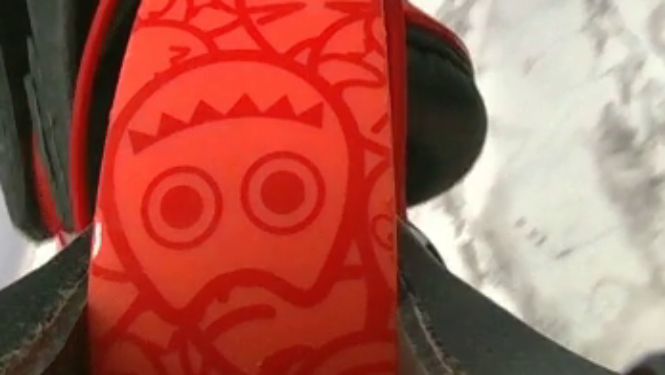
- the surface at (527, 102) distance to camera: 58.5 cm.
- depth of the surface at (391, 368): 9.7 cm.
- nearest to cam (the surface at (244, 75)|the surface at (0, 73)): The surface at (244, 75).
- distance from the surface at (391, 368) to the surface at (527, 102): 51.2 cm.
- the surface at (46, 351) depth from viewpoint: 8.7 cm.
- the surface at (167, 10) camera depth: 11.0 cm.
